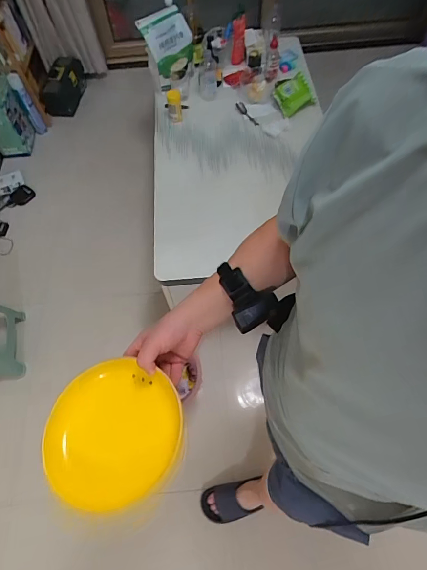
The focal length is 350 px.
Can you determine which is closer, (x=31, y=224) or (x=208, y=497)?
(x=208, y=497)

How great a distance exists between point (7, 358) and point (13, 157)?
88.9 cm

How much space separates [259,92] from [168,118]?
1.132 ft

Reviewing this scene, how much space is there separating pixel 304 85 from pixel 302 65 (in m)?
0.194

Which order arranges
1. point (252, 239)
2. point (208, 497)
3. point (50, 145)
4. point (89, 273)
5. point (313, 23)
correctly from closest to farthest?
point (252, 239) → point (208, 497) → point (313, 23) → point (50, 145) → point (89, 273)

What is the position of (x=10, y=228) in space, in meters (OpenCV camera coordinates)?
(-0.960, -0.268, 1.671)

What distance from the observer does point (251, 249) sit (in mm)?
522

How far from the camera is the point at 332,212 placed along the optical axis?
290 mm

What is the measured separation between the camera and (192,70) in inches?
48.16

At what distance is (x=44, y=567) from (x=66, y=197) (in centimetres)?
157.5

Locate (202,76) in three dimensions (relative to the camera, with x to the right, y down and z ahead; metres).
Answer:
(-0.037, -0.729, 1.236)

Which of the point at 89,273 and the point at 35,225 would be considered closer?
the point at 35,225

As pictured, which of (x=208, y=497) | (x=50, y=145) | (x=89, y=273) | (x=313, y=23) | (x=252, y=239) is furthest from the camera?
(x=89, y=273)

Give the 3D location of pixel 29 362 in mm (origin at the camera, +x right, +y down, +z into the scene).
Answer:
(-815, 342, 1558)

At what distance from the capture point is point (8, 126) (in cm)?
149.3

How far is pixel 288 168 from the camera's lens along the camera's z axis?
51.40 inches

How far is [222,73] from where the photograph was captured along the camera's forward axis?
4.117ft

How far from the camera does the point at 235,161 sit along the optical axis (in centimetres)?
127.5

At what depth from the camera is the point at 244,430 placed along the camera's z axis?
1.380 m

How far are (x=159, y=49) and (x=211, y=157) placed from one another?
36.0 centimetres

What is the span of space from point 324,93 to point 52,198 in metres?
1.450

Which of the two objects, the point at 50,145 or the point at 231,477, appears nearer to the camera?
the point at 231,477

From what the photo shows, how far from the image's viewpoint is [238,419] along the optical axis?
1442mm
